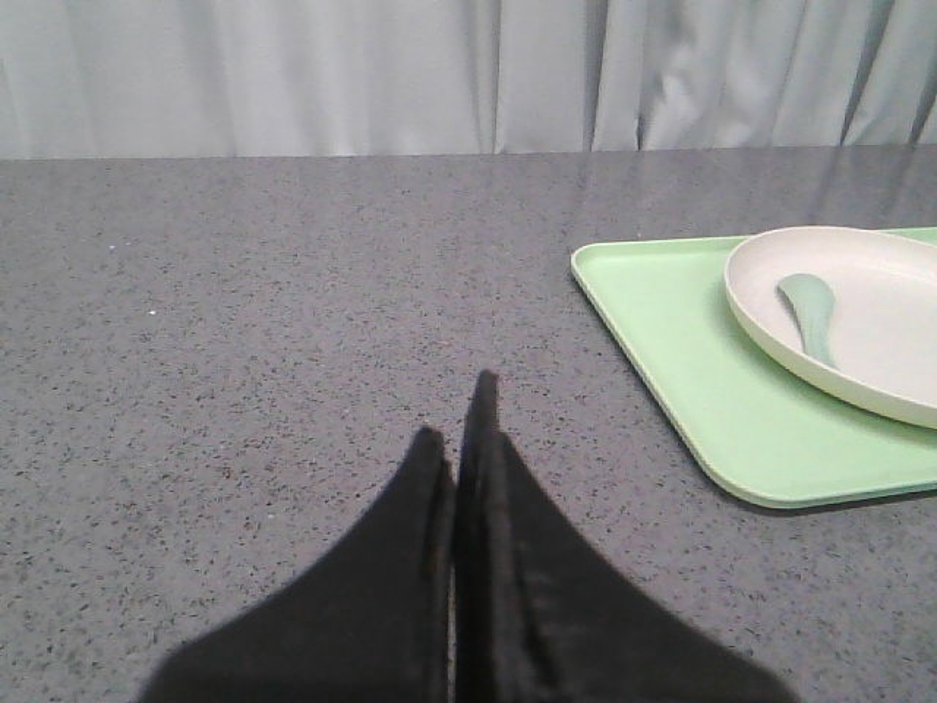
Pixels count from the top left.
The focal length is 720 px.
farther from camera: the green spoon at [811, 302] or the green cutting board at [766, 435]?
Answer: green spoon
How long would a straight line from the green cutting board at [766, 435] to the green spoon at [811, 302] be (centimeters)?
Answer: 13.7
